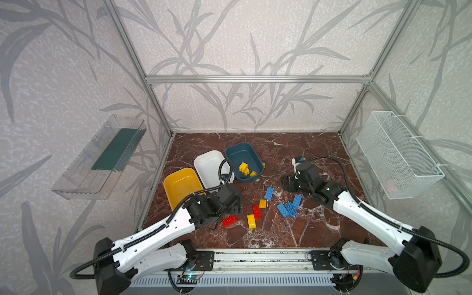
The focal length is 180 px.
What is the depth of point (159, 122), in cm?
114.9
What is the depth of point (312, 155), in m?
1.109
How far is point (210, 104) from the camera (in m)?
1.107
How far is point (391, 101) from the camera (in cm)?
85.1
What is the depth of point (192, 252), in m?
0.651
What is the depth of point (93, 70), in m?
0.668
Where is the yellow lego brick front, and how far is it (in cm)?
(251, 219), 84.3 cm
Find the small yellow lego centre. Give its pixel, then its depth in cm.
(262, 204), 89.4 cm
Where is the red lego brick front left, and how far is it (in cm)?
(231, 219), 84.3 cm
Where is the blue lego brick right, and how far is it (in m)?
(296, 202), 0.903 m
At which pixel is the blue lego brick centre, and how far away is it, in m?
(269, 193), 0.935 m
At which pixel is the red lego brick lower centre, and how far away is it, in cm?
(257, 212), 86.3 cm
